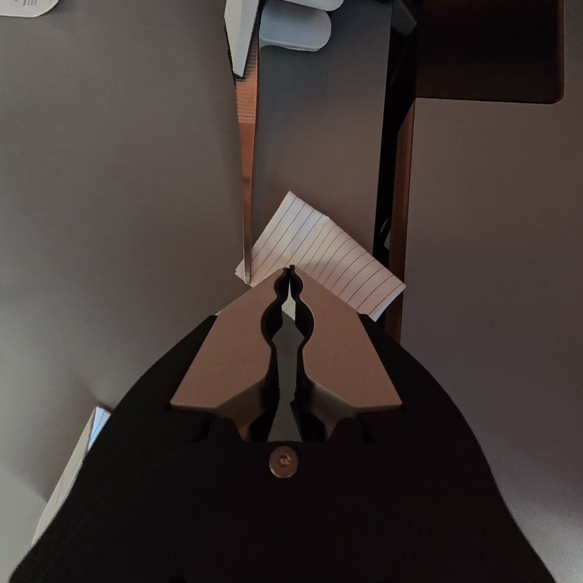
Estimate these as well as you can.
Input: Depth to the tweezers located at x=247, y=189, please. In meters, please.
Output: About 0.156 m from the camera.
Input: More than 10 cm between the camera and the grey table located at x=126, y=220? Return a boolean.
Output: True
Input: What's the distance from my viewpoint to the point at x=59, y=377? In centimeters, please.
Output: I'd say 15.9 cm.
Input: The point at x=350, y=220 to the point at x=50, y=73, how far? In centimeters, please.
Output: That's roughly 25.7 cm.
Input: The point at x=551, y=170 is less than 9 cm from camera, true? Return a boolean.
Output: False
